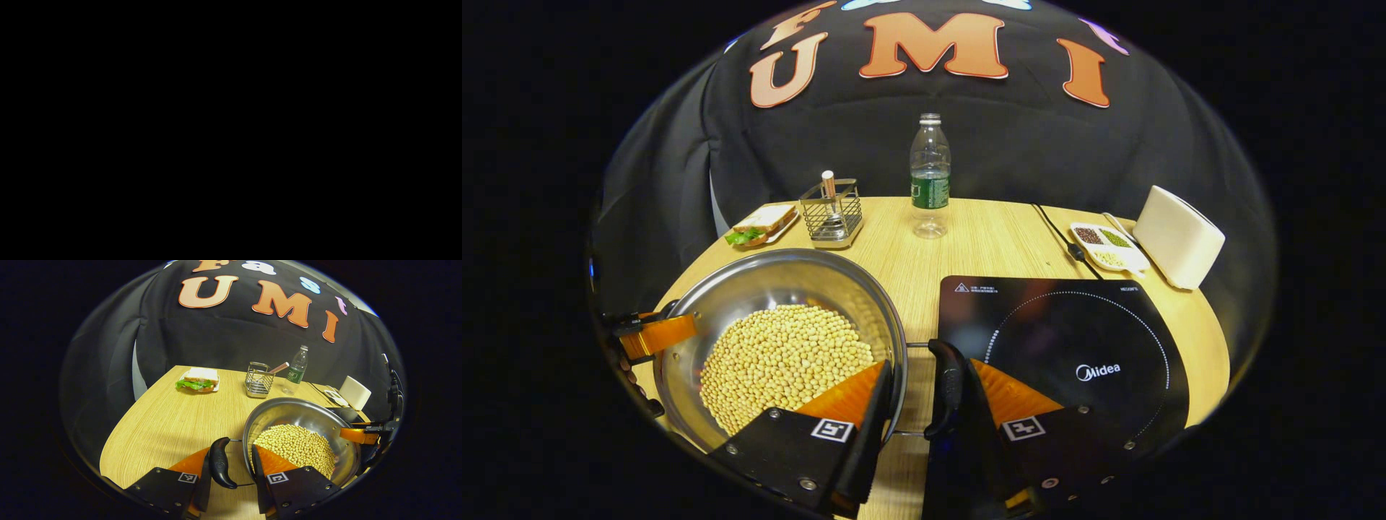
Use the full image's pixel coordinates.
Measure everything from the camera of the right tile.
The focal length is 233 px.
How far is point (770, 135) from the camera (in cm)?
48.0
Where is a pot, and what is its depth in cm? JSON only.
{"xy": [780, 339], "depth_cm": 19.2}
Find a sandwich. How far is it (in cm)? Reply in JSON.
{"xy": [761, 224], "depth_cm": 37.5}
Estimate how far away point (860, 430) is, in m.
0.064
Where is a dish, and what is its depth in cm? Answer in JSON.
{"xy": [1106, 245], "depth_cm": 35.0}
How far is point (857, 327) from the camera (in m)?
0.210
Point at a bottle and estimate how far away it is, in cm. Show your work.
Location: (930, 176)
Edges: (910, 176), (949, 176)
Apparent size = 949 - 910 = 39 px
Actual size ≈ 5.9 cm
Depth = focal length · actual size / apparent size = 233 · 5.9 / 39 = 35.2 cm
